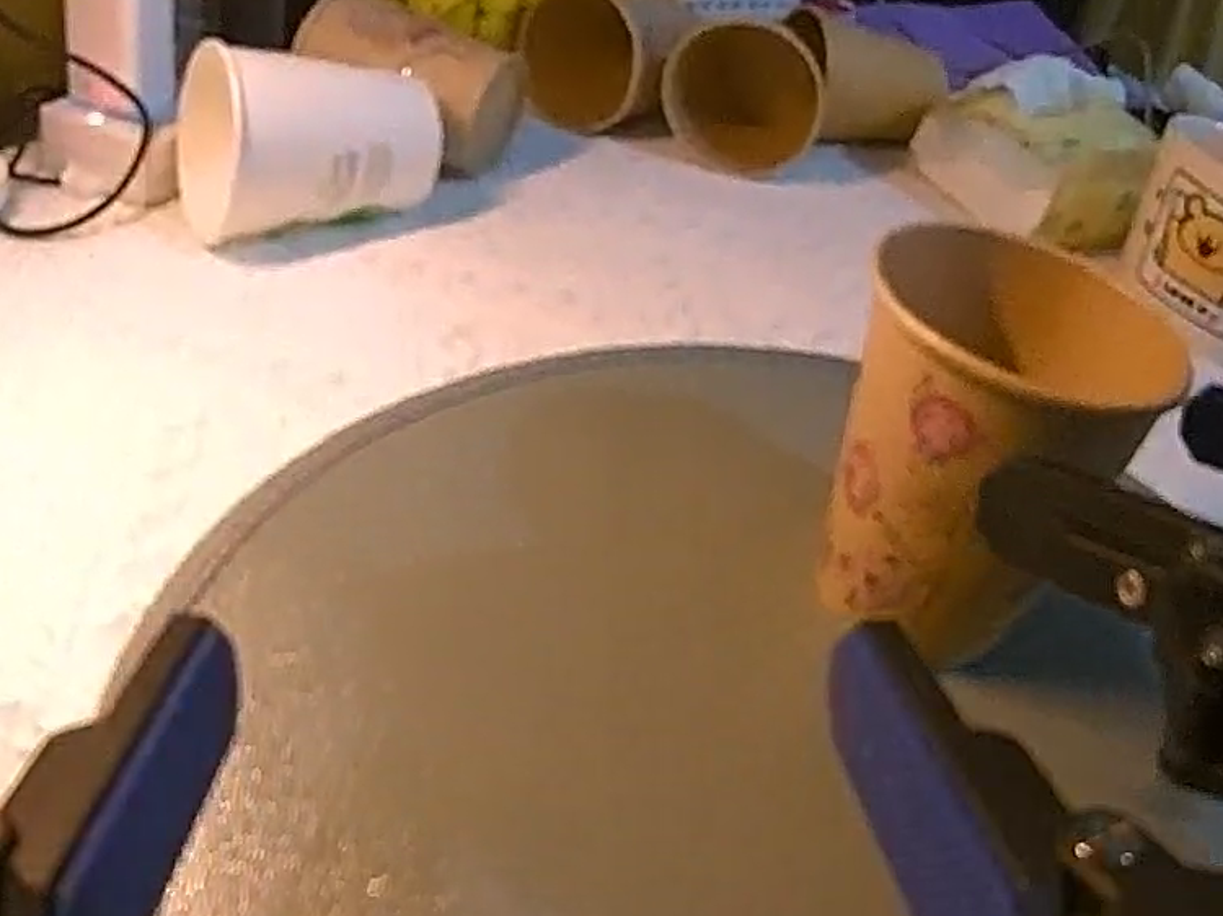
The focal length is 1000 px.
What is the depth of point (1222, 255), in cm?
33.8
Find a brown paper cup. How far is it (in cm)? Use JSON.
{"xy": [364, 30], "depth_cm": 39.2}
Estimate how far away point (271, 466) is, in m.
0.252
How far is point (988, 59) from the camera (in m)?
0.570
